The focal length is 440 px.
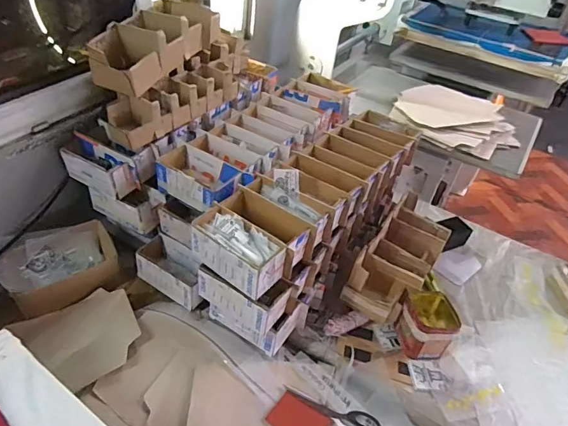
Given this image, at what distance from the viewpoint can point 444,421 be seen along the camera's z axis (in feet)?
2.556

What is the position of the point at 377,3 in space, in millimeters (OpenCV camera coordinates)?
(260, -593, 1257)

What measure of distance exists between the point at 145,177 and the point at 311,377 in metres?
0.521

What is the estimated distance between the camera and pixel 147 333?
80.4 cm

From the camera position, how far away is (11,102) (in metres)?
0.808

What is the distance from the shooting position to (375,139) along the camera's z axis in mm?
1040

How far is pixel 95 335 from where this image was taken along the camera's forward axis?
797 mm

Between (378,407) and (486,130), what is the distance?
87.4 cm

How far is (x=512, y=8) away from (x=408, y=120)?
653 millimetres

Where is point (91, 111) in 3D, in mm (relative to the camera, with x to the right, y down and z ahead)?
(-436, -230, 955)

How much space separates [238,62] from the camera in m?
1.176

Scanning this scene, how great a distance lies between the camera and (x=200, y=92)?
37.61 inches

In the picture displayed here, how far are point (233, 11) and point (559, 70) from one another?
1078 millimetres

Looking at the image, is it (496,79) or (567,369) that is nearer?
(567,369)

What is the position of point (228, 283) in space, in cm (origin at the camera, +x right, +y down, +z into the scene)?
(-9.7, 12.0, 73.6)

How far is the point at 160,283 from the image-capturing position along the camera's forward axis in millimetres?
880

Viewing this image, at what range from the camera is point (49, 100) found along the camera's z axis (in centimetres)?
85.9

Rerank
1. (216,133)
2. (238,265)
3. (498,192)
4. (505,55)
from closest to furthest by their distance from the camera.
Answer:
(238,265), (216,133), (505,55), (498,192)

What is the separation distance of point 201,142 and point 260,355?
461mm

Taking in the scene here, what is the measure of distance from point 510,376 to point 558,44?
4.179ft

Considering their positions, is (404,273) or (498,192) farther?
(498,192)

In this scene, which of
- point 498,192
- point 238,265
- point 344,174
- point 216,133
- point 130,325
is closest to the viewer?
point 238,265
